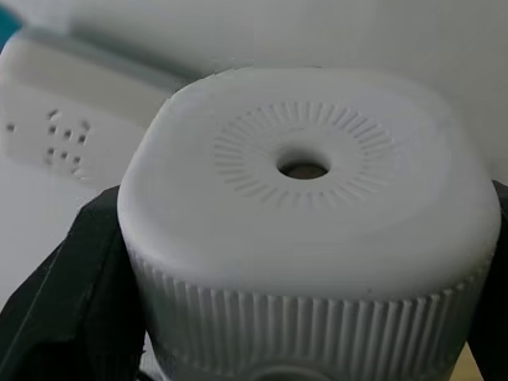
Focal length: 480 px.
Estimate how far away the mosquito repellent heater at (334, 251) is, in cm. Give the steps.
Real span ≈ 5.0 cm
Edge pixels: (128, 251), (492, 251)
Span in the image = 492 - 128 = 364 px
Depth = focal length · real span / span in the image = 480 · 5.0 / 364 = 6.6 cm
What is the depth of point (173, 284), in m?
0.064
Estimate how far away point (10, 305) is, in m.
0.063
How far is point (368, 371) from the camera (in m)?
0.066
